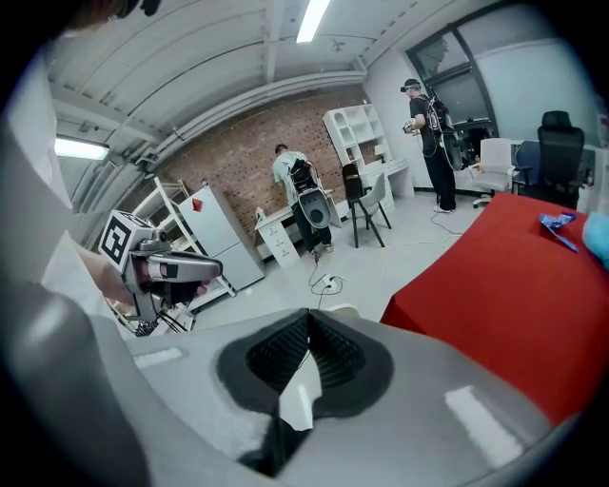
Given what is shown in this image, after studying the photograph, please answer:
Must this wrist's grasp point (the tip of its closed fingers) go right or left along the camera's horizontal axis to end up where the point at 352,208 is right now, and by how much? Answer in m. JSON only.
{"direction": "right", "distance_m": 0.481}

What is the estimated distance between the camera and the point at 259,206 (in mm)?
2318

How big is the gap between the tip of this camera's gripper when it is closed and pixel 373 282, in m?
1.305

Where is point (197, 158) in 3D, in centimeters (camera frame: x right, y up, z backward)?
(-181.4, 130.6, -179.9)

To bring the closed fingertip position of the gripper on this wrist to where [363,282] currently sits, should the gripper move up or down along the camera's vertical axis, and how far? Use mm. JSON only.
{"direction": "down", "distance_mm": 356}

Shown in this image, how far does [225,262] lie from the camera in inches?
72.03

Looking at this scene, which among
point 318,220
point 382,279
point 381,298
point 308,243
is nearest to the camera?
point 381,298

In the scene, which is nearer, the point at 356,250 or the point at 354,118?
the point at 356,250

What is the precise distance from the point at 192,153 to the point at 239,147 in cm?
79.9

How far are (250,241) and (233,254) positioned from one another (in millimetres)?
540

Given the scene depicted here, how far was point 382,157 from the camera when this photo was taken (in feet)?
8.105

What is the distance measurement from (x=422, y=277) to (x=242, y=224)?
2.510m

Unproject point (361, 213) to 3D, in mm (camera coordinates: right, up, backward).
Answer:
(585, 284, -1553)

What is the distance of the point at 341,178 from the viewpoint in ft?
8.338

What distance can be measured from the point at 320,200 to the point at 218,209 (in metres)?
1.286

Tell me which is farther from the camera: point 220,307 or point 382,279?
point 220,307

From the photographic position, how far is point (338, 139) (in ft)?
6.817

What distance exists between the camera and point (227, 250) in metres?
1.801

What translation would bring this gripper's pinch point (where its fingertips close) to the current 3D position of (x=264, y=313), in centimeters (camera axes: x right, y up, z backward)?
(-49.0, -77.1, -132.9)

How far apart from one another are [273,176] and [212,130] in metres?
1.305

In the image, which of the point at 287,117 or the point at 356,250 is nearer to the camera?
the point at 356,250

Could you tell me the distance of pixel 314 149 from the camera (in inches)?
89.33

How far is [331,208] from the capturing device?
2.214 m

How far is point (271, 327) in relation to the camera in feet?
0.262

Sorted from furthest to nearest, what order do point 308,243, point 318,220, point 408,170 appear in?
point 408,170 → point 308,243 → point 318,220

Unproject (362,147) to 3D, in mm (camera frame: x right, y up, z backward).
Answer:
(1025, 1766, -2424)

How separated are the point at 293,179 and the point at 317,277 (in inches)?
45.39
